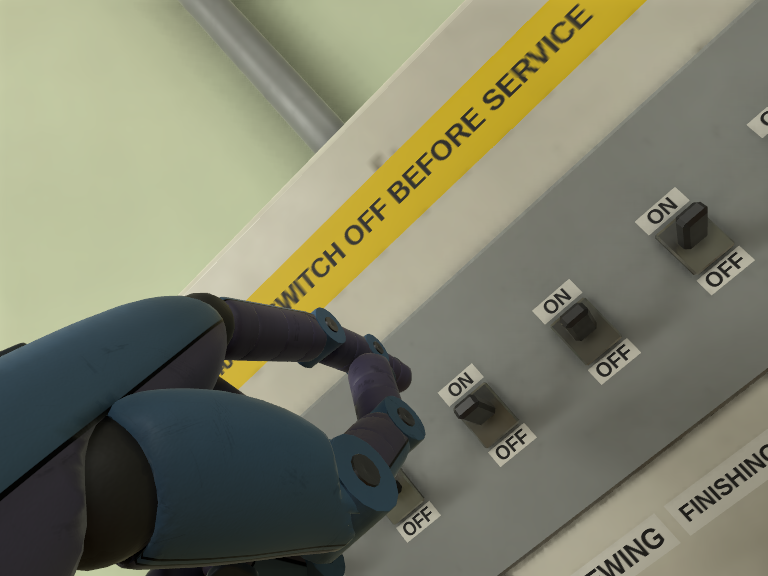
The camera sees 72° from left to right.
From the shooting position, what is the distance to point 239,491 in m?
0.086

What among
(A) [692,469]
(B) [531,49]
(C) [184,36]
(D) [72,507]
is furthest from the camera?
(C) [184,36]

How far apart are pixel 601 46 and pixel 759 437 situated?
0.719ft

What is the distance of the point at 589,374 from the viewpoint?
27.8 cm

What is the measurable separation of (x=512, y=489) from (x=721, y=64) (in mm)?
247

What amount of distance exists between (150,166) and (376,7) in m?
0.243

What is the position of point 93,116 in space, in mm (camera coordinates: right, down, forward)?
(-275, -163, 498)

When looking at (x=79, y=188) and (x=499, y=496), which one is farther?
(x=79, y=188)

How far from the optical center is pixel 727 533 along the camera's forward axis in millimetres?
261

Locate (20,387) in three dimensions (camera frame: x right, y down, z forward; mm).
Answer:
(-51, 14, 74)

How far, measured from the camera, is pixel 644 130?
0.907 feet

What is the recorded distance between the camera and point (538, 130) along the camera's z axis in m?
0.296

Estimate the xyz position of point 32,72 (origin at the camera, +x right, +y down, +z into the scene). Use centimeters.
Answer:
(-34.9, -21.4, 52.2)

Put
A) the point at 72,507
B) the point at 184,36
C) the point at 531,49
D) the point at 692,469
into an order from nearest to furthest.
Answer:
the point at 72,507 → the point at 692,469 → the point at 531,49 → the point at 184,36

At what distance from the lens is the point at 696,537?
10.43 inches

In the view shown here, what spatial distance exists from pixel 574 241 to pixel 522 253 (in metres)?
0.028

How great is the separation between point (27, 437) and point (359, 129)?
0.935 ft

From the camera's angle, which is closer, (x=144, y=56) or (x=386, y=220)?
(x=386, y=220)

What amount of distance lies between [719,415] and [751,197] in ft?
0.362

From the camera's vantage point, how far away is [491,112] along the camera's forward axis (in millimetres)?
304

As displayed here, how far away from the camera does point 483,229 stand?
0.302m

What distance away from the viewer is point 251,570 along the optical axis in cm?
11.3
